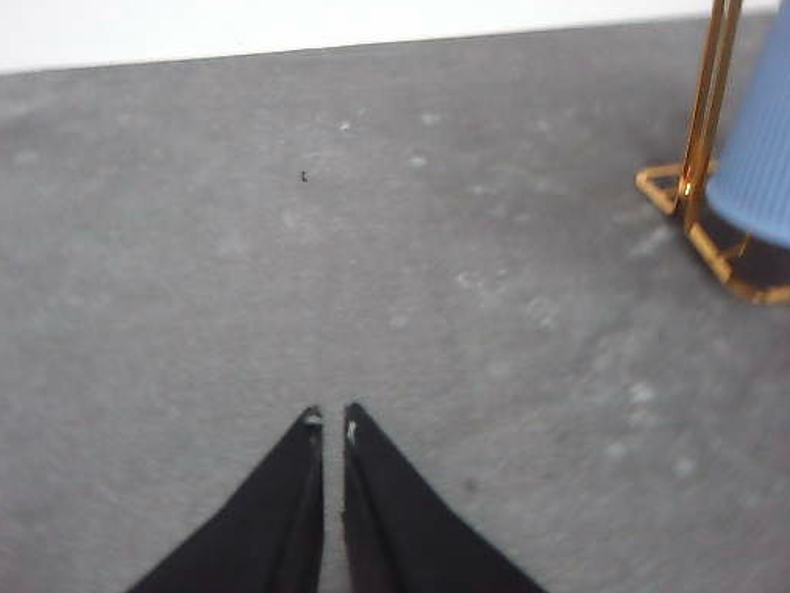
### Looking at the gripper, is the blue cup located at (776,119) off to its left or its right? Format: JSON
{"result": "right"}

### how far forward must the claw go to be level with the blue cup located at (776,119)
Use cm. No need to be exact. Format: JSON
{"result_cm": 18}

